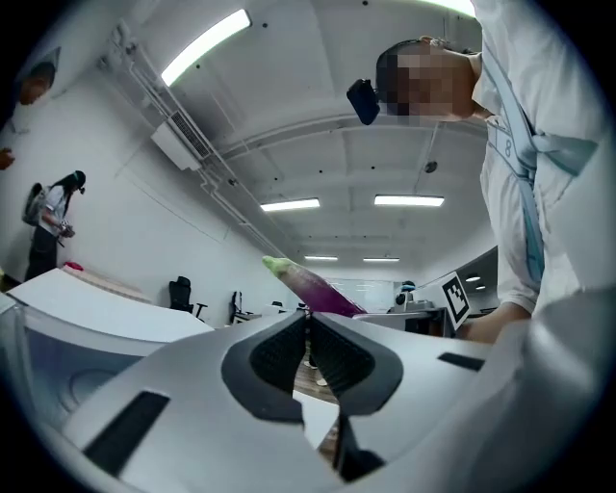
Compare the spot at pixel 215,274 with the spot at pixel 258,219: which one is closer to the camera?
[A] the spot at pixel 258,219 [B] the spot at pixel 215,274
[B]
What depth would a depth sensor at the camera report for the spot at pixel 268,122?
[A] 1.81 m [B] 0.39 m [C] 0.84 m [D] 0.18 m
[A]
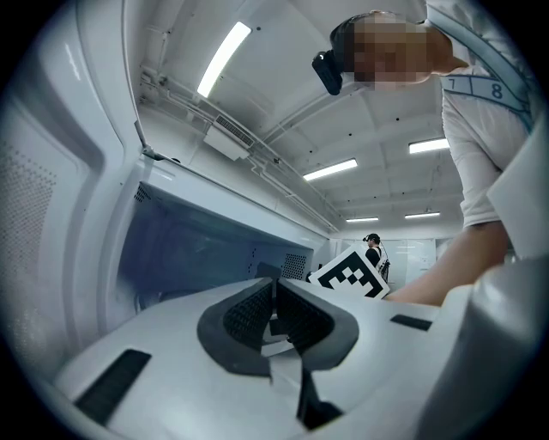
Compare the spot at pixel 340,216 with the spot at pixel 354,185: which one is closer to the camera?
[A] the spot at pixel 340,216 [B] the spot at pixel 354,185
[B]
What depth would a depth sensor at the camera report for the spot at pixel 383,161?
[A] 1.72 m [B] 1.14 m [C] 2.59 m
[C]
